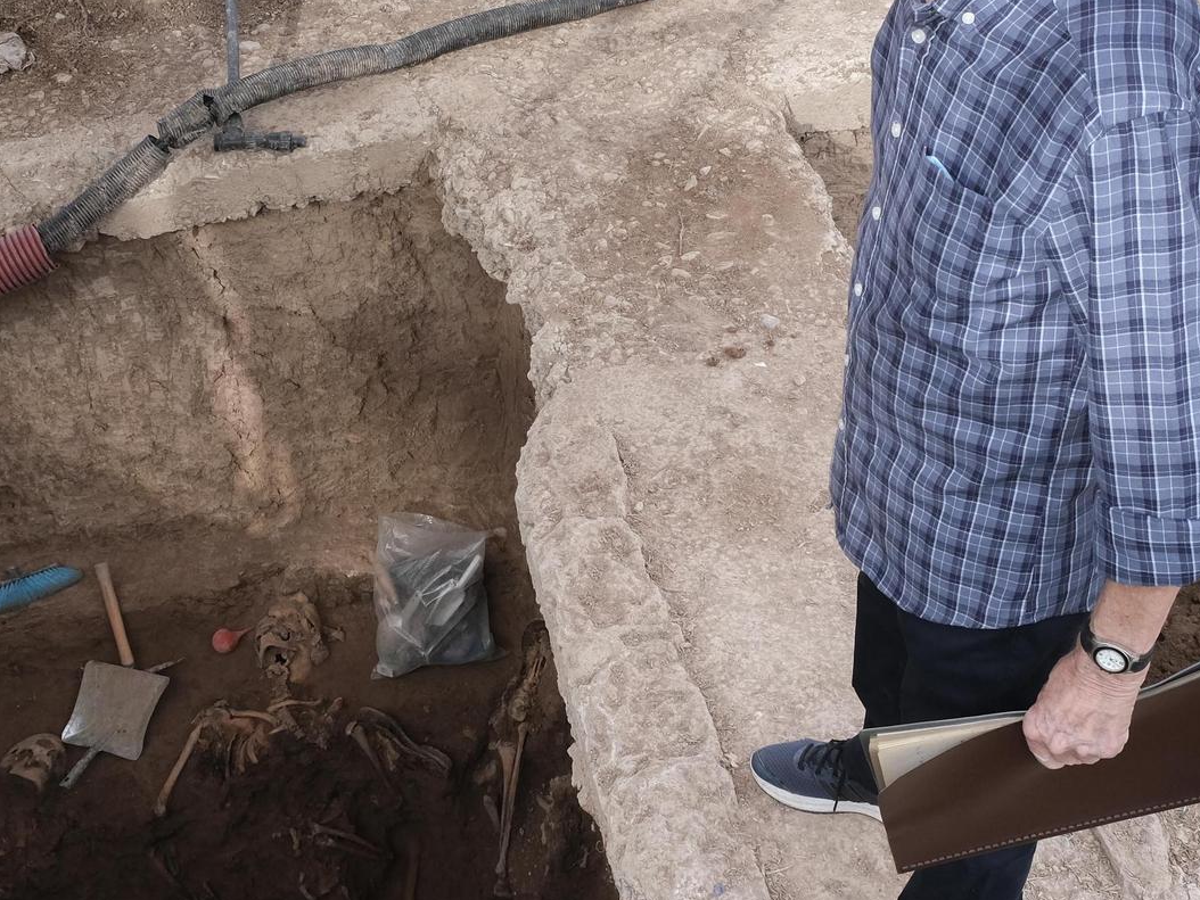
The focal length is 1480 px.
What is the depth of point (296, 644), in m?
5.082
